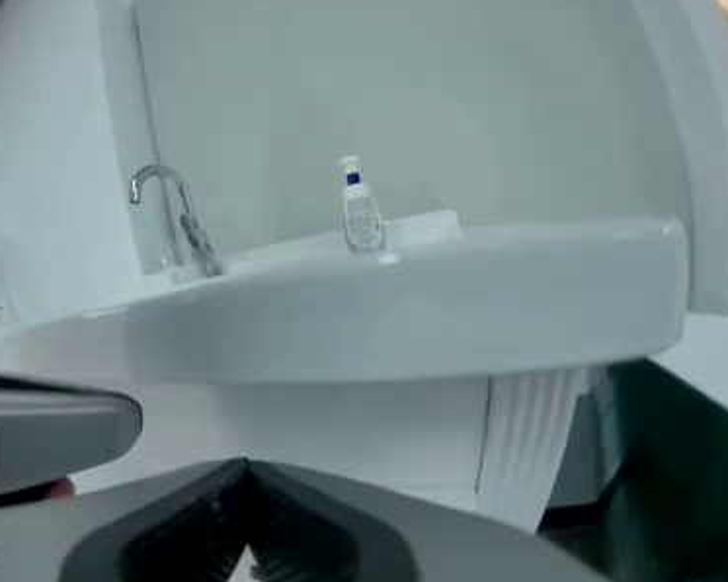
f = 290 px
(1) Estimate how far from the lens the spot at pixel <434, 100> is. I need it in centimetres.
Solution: approx. 67.8 centimetres
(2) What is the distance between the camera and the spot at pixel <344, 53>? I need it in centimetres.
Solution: approx. 66.5 centimetres
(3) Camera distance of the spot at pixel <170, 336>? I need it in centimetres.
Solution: approx. 11.6 centimetres
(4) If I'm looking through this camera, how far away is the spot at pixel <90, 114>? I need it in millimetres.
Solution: approx. 579 millimetres
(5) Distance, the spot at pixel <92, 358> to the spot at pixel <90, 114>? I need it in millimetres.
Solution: approx. 983 millimetres
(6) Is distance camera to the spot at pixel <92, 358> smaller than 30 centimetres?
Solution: yes
